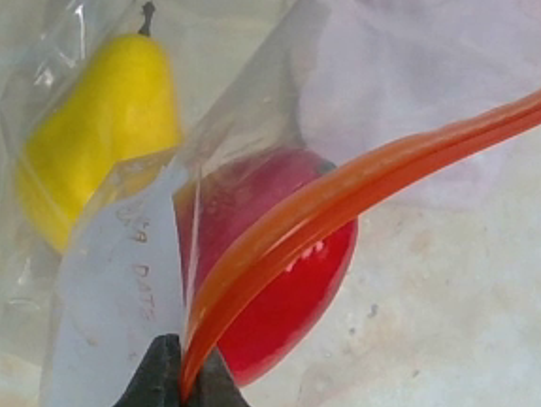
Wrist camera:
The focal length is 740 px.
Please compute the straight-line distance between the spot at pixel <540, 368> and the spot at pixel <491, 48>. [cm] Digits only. 16.1
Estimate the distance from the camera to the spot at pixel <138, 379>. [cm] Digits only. 11.9
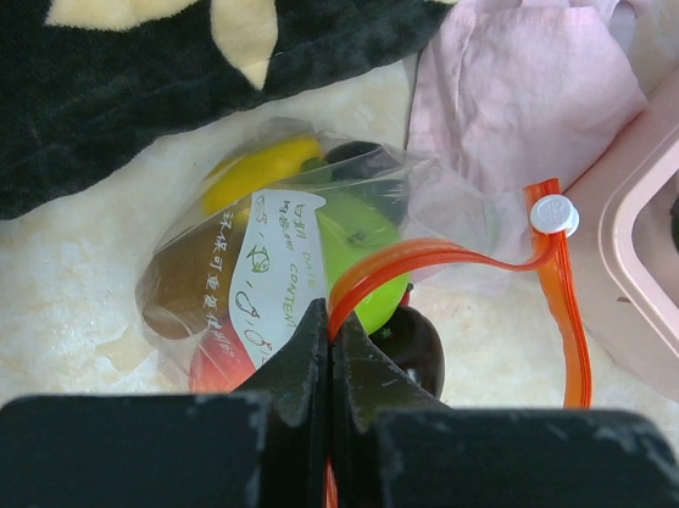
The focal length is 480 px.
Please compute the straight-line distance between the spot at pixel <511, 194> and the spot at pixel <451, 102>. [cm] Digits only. 7.9
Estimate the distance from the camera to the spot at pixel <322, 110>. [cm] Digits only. 36.1
